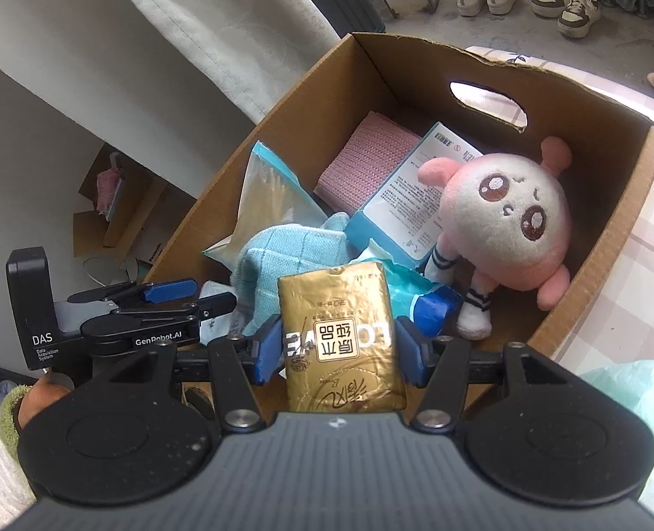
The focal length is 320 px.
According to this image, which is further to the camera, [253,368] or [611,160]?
[611,160]

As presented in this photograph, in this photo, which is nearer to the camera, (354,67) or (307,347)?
(307,347)

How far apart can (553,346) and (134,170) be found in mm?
1043

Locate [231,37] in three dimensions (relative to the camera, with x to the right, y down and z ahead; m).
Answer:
(-0.191, -0.440, 0.502)

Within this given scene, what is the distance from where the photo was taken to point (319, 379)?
11.6cm

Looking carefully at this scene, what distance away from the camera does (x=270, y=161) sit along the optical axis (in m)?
0.29

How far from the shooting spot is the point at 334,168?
0.33 meters

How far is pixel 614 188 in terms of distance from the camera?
0.480 feet

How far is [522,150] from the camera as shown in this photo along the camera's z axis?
22.0 centimetres

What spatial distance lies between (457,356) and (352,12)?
1039 millimetres

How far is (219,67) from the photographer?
0.48 meters

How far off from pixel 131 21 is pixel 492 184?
0.67 meters

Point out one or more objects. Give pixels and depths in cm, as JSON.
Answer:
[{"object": "pink plush doll", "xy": [507, 224], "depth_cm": 17.0}, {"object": "light blue cloth", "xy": [289, 259], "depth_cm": 25.1}, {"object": "gold tissue pack", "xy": [339, 336], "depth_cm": 12.0}]

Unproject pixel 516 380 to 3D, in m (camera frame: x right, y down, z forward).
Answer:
(0.046, 0.029, 0.066)

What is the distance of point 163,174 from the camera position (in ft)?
2.14

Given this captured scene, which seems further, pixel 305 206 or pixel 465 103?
pixel 305 206

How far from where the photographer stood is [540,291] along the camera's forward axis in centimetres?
18.2

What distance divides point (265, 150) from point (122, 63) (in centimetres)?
47.2
